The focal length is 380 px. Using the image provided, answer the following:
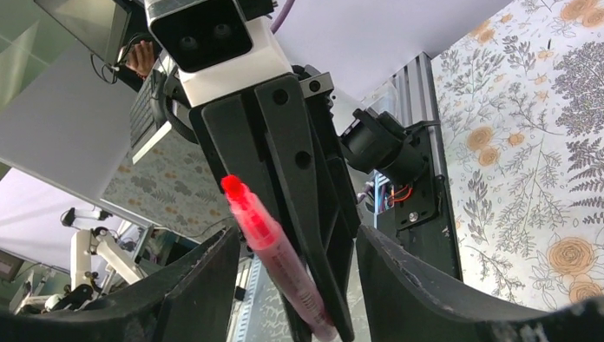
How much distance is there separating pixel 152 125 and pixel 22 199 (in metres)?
2.722

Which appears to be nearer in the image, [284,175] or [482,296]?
[482,296]

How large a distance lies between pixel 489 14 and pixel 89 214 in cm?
310.4

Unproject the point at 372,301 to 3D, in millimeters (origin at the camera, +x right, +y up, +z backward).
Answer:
(22, -41, -118)

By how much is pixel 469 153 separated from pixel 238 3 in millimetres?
446

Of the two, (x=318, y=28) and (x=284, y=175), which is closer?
(x=284, y=175)

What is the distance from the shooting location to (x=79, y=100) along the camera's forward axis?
2272 mm

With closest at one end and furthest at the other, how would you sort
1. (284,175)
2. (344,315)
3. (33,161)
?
(344,315)
(284,175)
(33,161)

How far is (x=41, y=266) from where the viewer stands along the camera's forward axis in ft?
9.128

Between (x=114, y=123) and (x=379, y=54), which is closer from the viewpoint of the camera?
(x=379, y=54)

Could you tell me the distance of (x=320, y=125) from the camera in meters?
0.204

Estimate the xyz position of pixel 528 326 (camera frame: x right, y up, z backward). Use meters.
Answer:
(0.026, -0.018, -0.043)

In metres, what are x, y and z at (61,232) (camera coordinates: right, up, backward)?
(-1.892, -0.480, -2.900)

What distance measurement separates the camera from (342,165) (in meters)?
0.207

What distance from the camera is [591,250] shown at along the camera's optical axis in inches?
13.81

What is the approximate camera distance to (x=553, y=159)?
0.430 metres

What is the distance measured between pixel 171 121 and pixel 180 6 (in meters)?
0.588

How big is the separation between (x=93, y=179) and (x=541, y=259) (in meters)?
2.246

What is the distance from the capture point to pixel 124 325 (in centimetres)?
5.3

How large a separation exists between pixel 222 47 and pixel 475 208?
40.1 cm

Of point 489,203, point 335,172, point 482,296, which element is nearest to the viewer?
point 482,296

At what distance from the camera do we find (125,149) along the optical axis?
2301 mm

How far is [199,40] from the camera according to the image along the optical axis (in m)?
0.189
